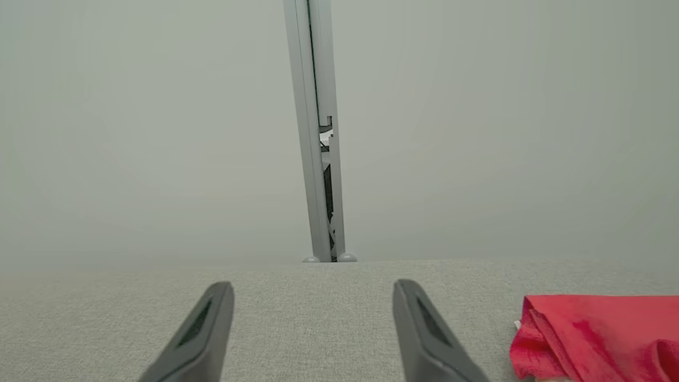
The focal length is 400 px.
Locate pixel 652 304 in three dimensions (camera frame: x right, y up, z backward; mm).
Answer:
(204, -74, -266)

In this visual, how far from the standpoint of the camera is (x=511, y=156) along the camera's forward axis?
70.7 cm

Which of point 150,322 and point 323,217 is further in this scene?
point 323,217

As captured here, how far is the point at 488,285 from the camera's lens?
1.318 ft

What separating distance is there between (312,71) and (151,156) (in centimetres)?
33.6

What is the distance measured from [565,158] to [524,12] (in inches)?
9.63

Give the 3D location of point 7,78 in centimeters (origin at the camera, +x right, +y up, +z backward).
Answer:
(-60.6, 20.8, -68.2)

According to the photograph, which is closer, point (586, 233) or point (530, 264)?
point (530, 264)

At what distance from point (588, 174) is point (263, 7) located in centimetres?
60.7

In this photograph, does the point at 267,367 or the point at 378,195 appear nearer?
the point at 267,367

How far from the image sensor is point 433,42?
2.161 ft

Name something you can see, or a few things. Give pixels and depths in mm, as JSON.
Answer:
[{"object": "garment", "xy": [661, 370], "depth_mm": 199}]

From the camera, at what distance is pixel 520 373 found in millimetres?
263

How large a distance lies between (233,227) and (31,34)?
48.6 cm

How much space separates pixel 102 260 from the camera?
2.591ft

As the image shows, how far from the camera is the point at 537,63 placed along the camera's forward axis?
2.160 ft

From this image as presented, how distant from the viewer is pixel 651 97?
2.170 ft

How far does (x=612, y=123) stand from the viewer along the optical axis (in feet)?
2.23
